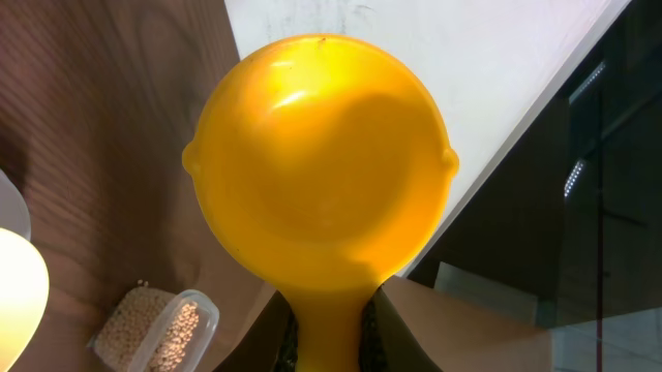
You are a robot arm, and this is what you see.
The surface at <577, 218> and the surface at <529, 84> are 3303 mm apart.
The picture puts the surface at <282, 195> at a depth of 92 mm.
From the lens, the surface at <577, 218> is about 2950 mm away.
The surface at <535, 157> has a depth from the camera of 1137 mm.
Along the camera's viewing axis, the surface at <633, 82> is 2835 mm out.
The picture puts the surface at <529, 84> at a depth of 329 mm.
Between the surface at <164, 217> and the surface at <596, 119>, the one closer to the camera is the surface at <164, 217>.
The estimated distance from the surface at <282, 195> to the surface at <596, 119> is 3905 mm.
